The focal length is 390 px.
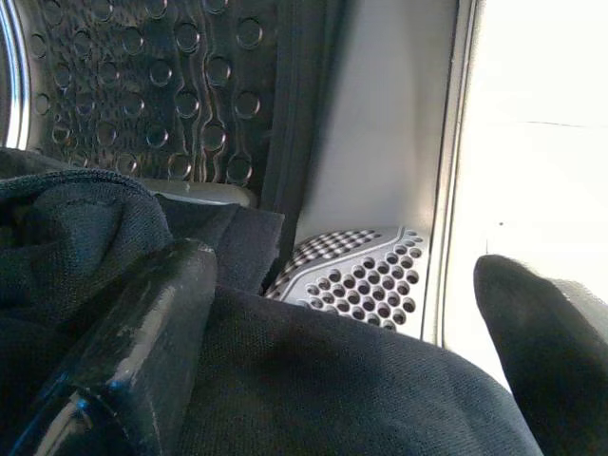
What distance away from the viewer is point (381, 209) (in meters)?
0.193

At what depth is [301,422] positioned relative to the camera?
3.25 inches

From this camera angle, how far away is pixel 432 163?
0.624 ft

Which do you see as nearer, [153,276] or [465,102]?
[153,276]

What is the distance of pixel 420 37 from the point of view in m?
0.191

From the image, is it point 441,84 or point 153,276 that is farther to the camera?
point 441,84

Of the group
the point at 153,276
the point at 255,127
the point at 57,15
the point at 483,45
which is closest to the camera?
the point at 153,276

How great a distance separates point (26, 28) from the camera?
16.06 inches

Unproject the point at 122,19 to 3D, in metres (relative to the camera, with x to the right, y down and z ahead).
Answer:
(-0.175, -0.192, 0.353)

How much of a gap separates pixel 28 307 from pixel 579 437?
112 mm

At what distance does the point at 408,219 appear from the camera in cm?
19.2

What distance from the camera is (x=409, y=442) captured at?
79 mm

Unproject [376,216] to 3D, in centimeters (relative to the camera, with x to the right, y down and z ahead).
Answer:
(3.3, -0.6, 19.3)

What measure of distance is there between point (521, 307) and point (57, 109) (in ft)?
1.605

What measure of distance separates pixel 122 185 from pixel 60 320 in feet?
0.124

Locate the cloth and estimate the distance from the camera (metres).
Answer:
(313, 379), 0.092 metres

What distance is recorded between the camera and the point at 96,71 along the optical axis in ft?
1.262
